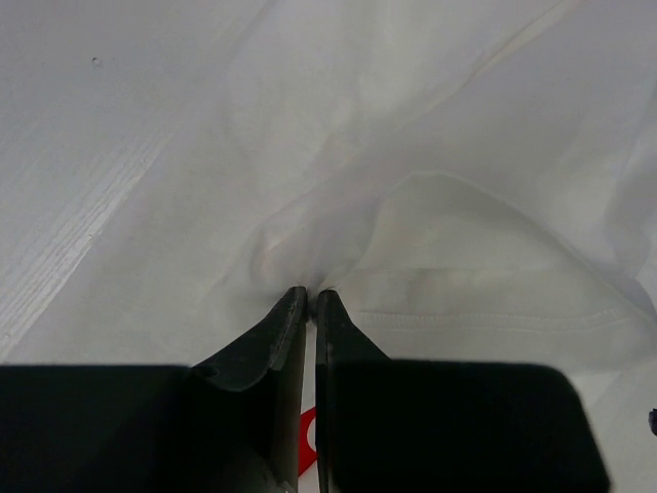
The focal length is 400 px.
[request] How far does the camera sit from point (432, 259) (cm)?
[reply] Approx. 17.7 centimeters.
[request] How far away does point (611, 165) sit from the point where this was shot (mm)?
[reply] Approx. 191 millimeters.
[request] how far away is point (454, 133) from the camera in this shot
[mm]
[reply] Approx. 173 millimeters.
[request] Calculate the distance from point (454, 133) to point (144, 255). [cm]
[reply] Approx. 14.0 centimeters.
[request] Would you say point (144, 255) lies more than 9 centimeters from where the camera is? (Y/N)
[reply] Y.
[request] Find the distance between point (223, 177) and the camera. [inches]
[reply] Approx. 6.4 inches.
